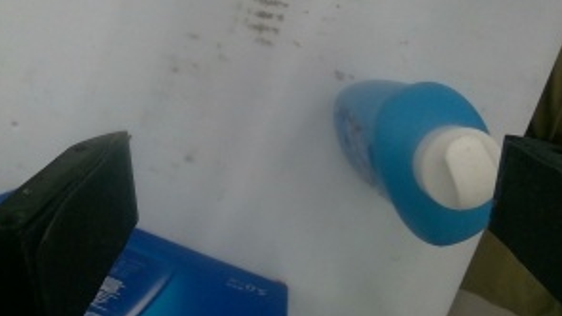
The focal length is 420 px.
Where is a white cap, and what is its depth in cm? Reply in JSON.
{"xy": [456, 158], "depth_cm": 15.2}
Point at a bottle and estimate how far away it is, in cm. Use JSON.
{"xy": [420, 147], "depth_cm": 16.8}
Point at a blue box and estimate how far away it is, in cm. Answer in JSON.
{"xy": [180, 301], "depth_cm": 27.7}
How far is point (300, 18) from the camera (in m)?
0.342
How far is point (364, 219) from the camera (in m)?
0.354
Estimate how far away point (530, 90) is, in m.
0.342
